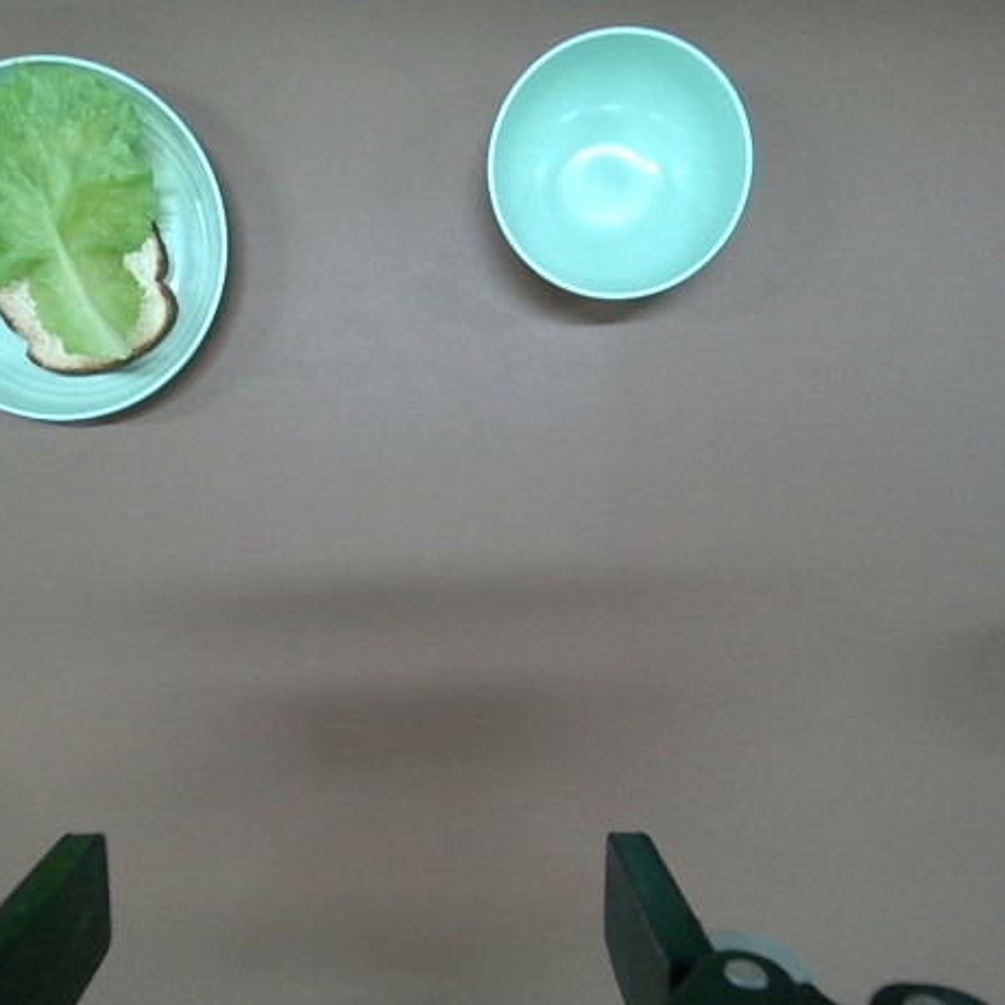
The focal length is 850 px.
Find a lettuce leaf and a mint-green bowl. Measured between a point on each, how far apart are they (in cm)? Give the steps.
Lettuce leaf: pixel (59, 201), depth ~ 45.9 cm
Mint-green bowl: pixel (620, 151), depth ~ 46.6 cm
Difference in the image plane ~ 30.9 cm
Depth difference = 46.6 - 45.9 = 0.7 cm
Straight-line distance = sqrt(difference in the image plane**2 + depth difference**2) = sqrt(30.9**2 + 0.7**2) = 30.9 cm
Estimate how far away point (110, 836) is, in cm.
54.5
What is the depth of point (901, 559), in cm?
50.4
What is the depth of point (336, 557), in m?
0.515
